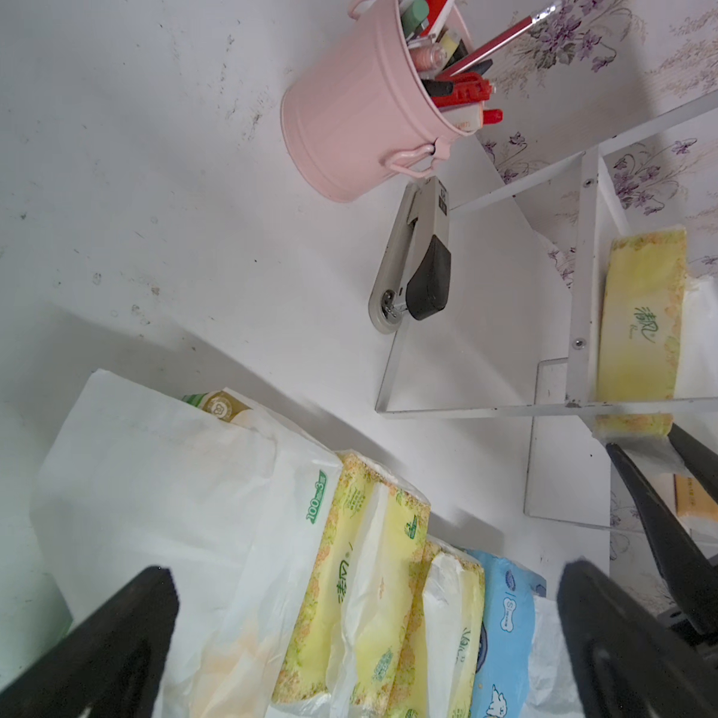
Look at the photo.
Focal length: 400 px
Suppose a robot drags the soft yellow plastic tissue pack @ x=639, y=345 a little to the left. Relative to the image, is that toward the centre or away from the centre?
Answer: Toward the centre.
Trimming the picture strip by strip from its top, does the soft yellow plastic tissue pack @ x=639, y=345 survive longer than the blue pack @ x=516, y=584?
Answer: No.
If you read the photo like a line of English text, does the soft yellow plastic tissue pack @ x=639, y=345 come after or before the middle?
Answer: After.
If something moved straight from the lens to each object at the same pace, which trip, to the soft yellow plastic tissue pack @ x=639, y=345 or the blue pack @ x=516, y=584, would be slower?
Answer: The blue pack.
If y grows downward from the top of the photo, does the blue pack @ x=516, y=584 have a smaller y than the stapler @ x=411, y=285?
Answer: No.
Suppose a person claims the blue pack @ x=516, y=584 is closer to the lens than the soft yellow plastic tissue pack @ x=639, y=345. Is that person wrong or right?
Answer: Wrong.
